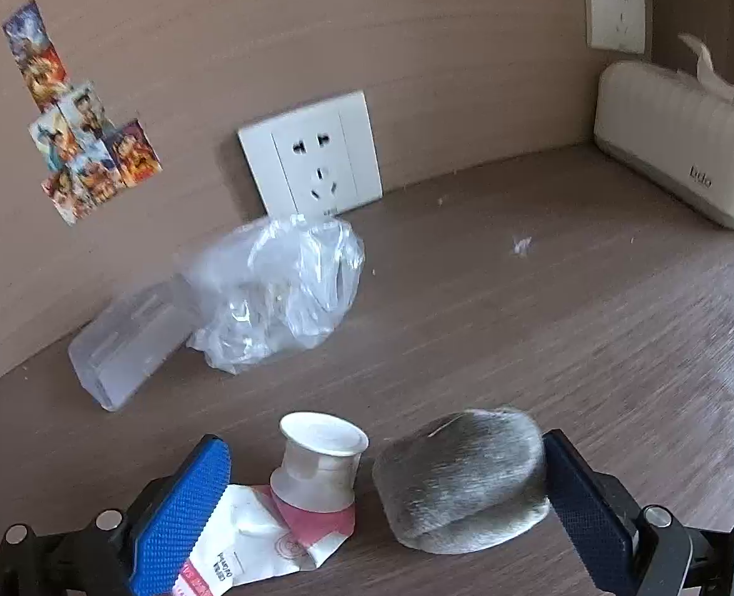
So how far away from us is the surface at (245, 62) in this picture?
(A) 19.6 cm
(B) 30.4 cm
A
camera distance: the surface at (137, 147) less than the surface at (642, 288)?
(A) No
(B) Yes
A
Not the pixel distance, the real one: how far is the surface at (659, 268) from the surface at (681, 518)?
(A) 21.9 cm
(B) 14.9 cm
B
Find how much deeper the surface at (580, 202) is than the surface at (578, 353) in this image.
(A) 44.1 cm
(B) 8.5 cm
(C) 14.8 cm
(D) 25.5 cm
B
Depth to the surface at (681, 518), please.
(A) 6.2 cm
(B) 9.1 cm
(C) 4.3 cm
B
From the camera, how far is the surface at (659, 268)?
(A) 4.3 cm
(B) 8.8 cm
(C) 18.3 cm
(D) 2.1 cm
C
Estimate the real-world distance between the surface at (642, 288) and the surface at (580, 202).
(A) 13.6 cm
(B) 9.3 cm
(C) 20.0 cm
B
